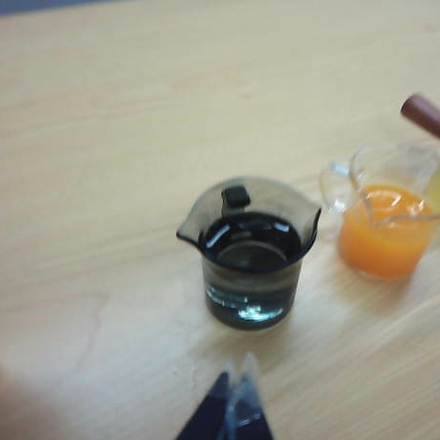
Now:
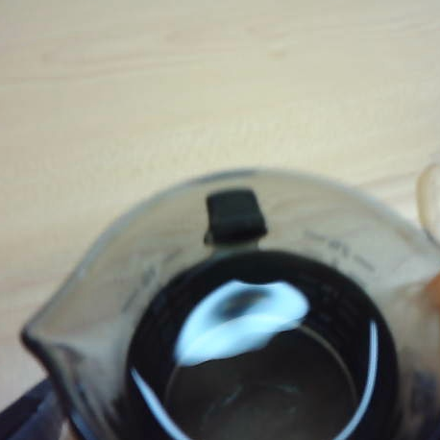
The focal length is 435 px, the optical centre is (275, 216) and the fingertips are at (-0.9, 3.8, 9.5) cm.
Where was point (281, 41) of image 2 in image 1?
[247, 86]
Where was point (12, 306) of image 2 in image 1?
[120, 248]
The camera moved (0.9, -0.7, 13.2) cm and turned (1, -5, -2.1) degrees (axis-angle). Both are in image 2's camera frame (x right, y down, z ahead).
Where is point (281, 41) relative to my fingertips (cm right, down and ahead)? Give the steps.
Match in image 1: (247, 86)
Lens distortion: small
With the camera's turn undone = (247, 86) rotated by (-1, 5, 2.1) degrees = (290, 94)
Shift in y = 94 - 41 = 53 px
Pixels from centre = 94 - 216 = -122 px
Depth = (focal length * move down - pixels from centre * move ahead) / shift = (435 * (-0.7) - (-122) * 13.2) / 53 = (-304.5 - (-1610.4)) / 53 = 1305.9 / 53 = 24.6 cm
Right of the camera = (x - centre x) * depth / focal length = (281 - 275) * 24.6 / 435 = 0.3 cm
Down from the camera = (y - centre y) * depth / focal length = (41 - 216) * 24.6 / 435 = -9.9 cm
Offset = (right, down, depth) - fingertips = (0.3, -9.9, 24.6) - (-0.9, 3.8, 9.5) = (1.2, -13.7, 15.1) cm
Would closing now pinch that exact spot? no
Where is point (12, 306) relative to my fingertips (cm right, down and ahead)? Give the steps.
Match in image 1: (120, 248)
Lens distortion: small
With the camera's turn undone = (120, 248) rotated by (-1, 5, 2.1) degrees = (160, 250)
Shift in x = 160 - 12 = 148 px
Pixels from centre = 160 - 275 = -115 px
Depth = (focal length * move right - pixels from centre * move ahead) / shift = (435 * 0.9 - (-115) * 13.2) / 148 = (391.5 - (-1518)) / 148 = 1909.5 / 148 = 12.9 cm
Right of the camera = (x - centre x) * depth / focal length = (12 - 275) * 12.9 / 435 = -7.8 cm
Down from the camera = (y - centre y) * depth / focal length = (306 - 216) * 12.9 / 435 = 2.7 cm
Offset = (right, down, depth) - fingertips = (-7.8, 2.7, 12.9) - (-0.9, 3.8, 9.5) = (-6.9, -1.1, 3.4) cm
Would closing now pinch that exact spot? no
